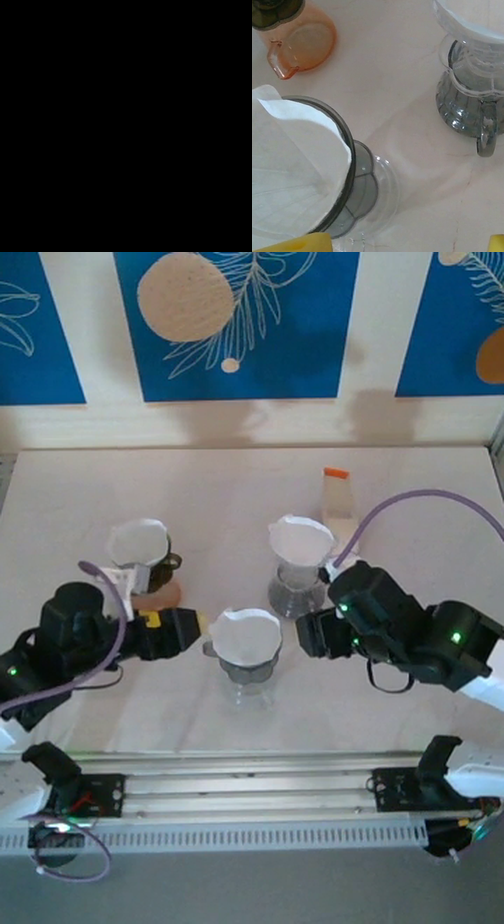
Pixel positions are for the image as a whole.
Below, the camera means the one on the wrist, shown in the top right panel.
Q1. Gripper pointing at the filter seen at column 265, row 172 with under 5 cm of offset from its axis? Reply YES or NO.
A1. NO

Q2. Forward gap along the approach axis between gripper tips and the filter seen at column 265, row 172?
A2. 10 cm

